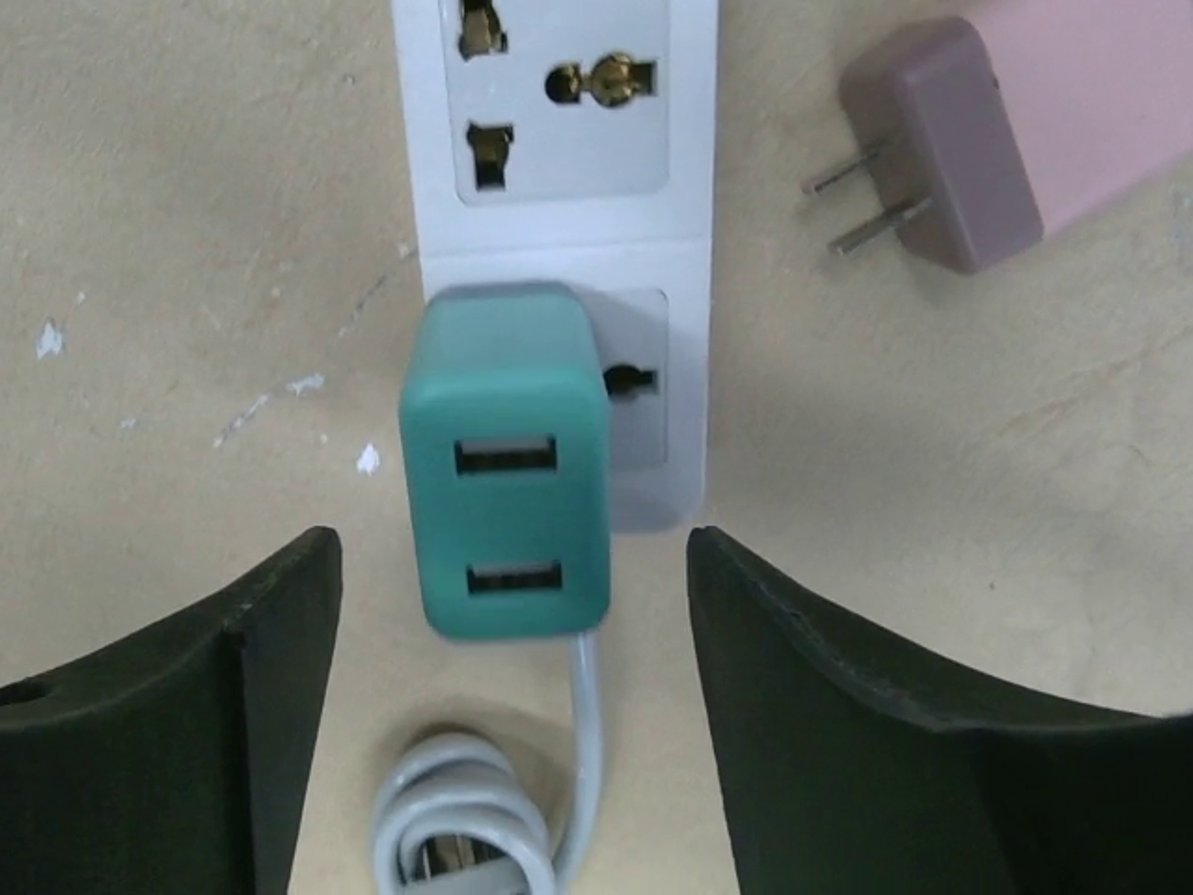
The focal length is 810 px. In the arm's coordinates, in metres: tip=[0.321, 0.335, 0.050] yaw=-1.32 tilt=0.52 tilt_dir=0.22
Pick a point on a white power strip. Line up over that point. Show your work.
White power strip: pixel (560, 88)
Spot straight below the gripper: (514, 467)
Error right in the image: about 0.007 m
Error up in the image: about 0.077 m
Image right, in the arm's axes = (cos(yaw), sin(yaw)) = (cos(-1.32), sin(-1.32)) = (0.248, -0.969)
Image up, in the arm's axes = (-sin(yaw), cos(yaw)) = (0.969, 0.248)
Move = error right * image right + error up * image up = 0.007 * (0.248, -0.969) + 0.077 * (0.969, 0.248) = (0.076, 0.012) m
Target = tip + move = (0.321, 0.335) + (0.076, 0.012) = (0.397, 0.347) m
Distance to move = sqrt(0.076^2 + 0.012^2) = 0.077 m
Already lined up (within 0.02 m)? 0.077 >= 0.02, so no
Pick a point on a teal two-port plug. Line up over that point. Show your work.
Teal two-port plug: pixel (506, 392)
Spot straight below the gripper: (514, 467)
Error right in the image: about -0.001 m
Error up in the image: about 0.041 m
Image right, in the arm's axes = (cos(yaw), sin(yaw)) = (cos(-1.32), sin(-1.32)) = (0.248, -0.969)
Image up, in the arm's axes = (-sin(yaw), cos(yaw)) = (0.969, 0.248)
Move = error right * image right + error up * image up = -0.001 * (0.248, -0.969) + 0.041 * (0.969, 0.248) = (0.039, 0.011) m
Target = tip + move = (0.321, 0.335) + (0.039, 0.011) = (0.360, 0.346) m
Distance to move = sqrt(0.039^2 + 0.011^2) = 0.041 m
Already lined up (within 0.02 m)? 0.041 >= 0.02, so no
